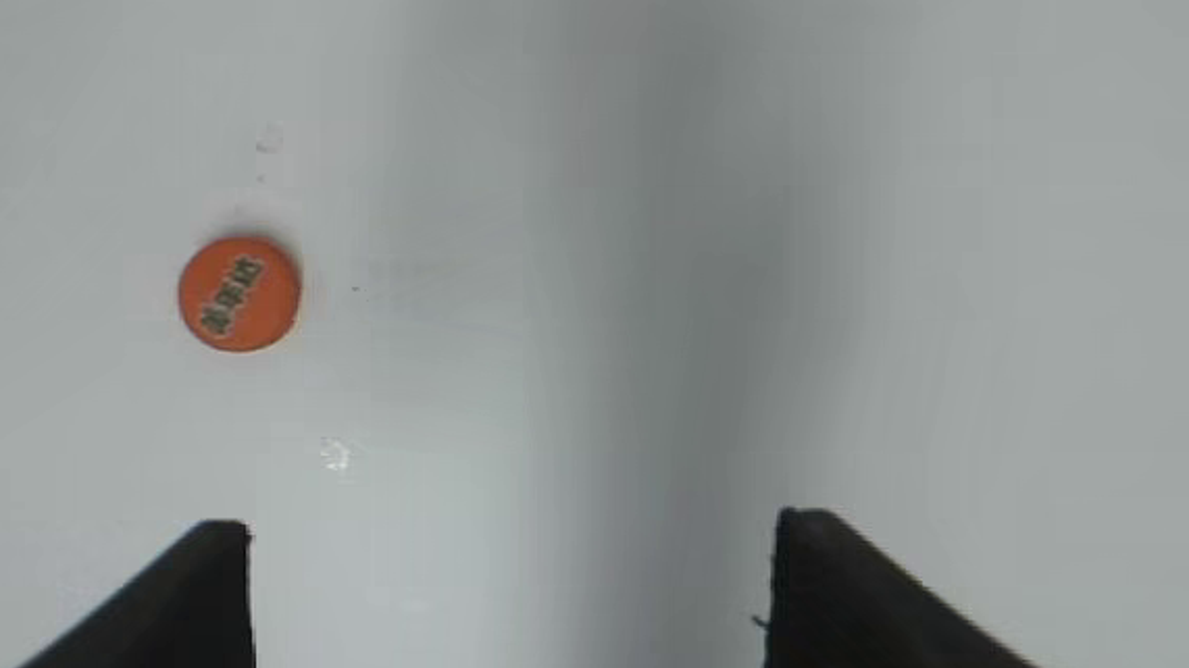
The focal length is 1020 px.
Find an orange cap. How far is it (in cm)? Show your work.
Position in the image: (242, 284)
Edge pixels: (180, 294), (300, 294)
Apparent span = 300 - 180 = 120 px
Physical span: about 2.9 cm
Depth = focal length * physical span / apparent span = 1020 * 2.9 / 120 = 24.6 cm
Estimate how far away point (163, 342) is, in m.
0.264
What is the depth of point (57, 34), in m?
0.254
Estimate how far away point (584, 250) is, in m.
0.263
